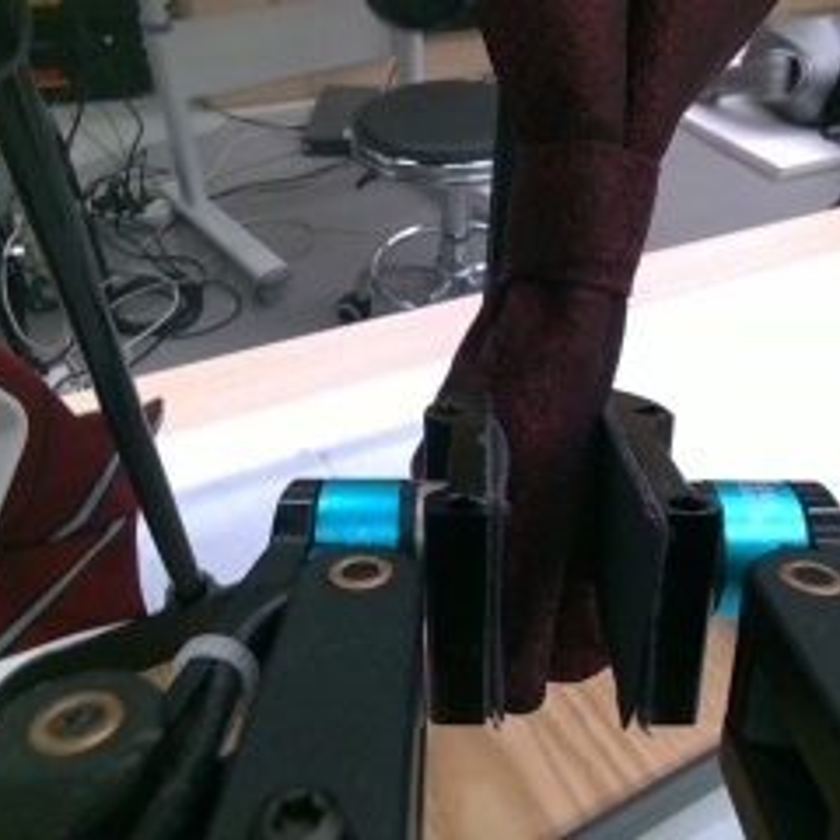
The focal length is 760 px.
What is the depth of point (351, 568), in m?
0.072
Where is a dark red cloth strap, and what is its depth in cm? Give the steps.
Pixel: (586, 183)
Edge pixels: (571, 282), (589, 143)
Size in the image = √((589 − 571)² + (282 − 143)²) = 140 px
Real size ≈ 1.3 cm
Distance from the camera = focal length × real size / size in the image = 760 × 1.3 / 140 = 7.1 cm
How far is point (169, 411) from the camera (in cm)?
32.9
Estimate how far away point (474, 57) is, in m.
2.484
